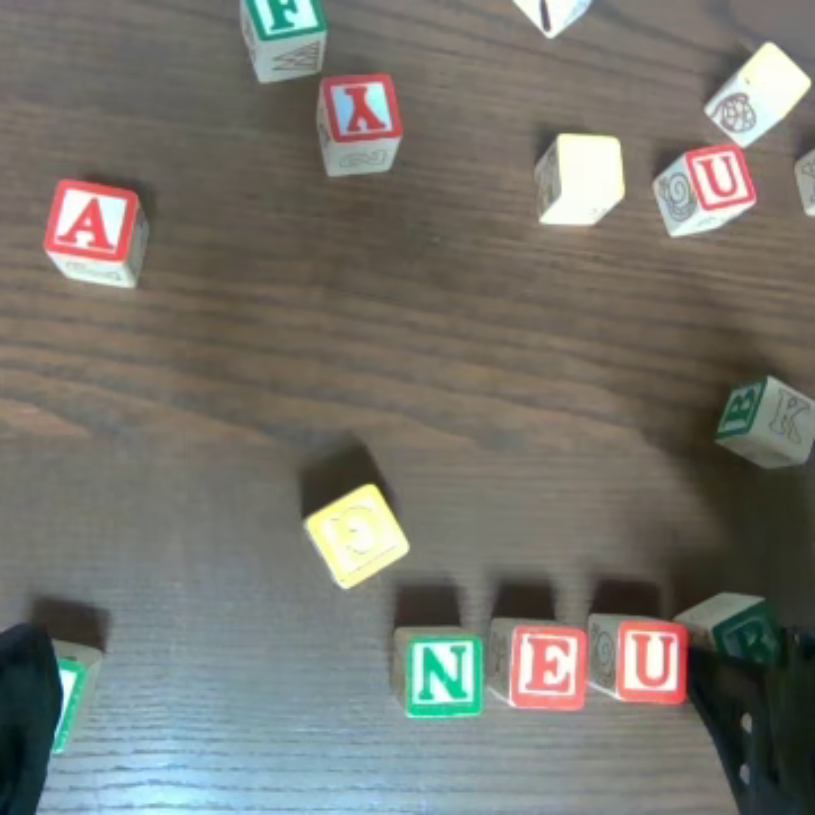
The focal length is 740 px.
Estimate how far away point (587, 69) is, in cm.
36.6
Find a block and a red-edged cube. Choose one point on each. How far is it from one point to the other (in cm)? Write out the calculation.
Block: at (354, 530), depth ≈ 27.9 cm
Red-edged cube: at (535, 678), depth ≈ 28.3 cm
Difference across the image ≈ 9.0 cm
Depth difference = 28.3 - 27.9 = 0.4 cm
Straight-line distance = √(difference across the image² + depth difference²) = √(9.0² + 0.4²) = 9.0 cm
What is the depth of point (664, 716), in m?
0.322
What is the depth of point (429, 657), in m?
0.276
